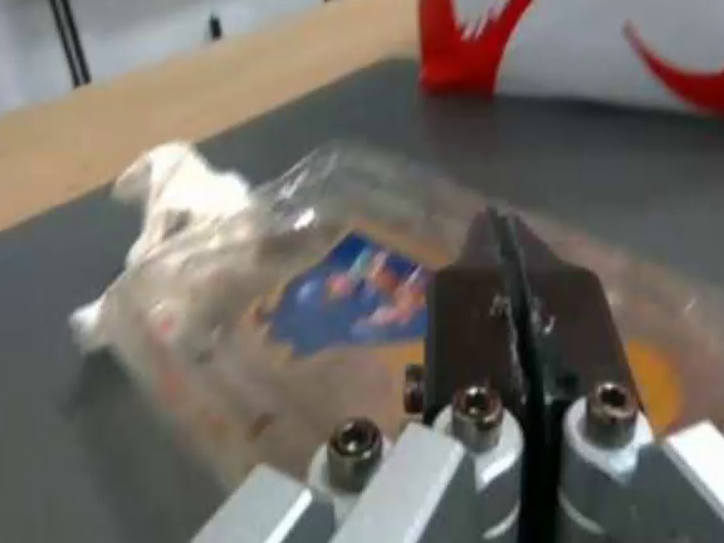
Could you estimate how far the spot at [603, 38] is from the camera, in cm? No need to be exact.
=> around 30 cm
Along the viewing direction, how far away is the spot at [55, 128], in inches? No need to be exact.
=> around 20 in
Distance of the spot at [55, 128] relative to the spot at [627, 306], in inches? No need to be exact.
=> around 18 in
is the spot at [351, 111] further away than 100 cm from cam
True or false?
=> false
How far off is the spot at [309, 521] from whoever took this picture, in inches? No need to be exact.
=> around 3 in
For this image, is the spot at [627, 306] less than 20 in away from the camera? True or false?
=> true
